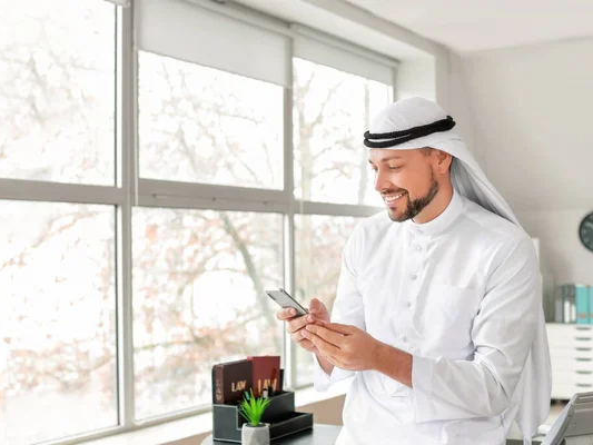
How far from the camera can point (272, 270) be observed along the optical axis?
5.20 m

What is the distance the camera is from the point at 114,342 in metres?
4.08

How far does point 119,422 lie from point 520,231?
2.59m

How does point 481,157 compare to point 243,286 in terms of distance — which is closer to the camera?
point 243,286

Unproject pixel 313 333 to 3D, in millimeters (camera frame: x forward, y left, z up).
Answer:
(2059, -41, -270)

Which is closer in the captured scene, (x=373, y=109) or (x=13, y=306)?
(x=13, y=306)

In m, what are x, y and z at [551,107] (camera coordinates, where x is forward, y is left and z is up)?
(6.63, -2.00, 0.90)

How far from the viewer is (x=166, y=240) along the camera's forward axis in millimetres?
4378

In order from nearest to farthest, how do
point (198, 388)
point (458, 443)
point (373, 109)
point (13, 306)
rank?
point (458, 443), point (13, 306), point (198, 388), point (373, 109)

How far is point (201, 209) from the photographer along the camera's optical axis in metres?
4.56

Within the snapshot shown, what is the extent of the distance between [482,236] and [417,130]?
12.4 inches

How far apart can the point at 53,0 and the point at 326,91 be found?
2347mm

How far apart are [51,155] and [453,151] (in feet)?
7.18

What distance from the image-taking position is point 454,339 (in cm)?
209

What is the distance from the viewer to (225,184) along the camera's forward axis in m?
4.77

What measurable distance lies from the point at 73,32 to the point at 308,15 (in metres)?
1.67

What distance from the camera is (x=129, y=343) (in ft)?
13.4

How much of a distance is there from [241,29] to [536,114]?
2935 mm

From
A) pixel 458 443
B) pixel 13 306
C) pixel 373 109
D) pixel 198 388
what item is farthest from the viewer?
pixel 373 109

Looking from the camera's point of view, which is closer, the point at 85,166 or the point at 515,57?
the point at 85,166

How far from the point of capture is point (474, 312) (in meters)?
2.08

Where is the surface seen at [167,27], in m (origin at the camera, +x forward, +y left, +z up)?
(4.30, 0.66, 1.00)

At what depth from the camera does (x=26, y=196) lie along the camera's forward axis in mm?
3587
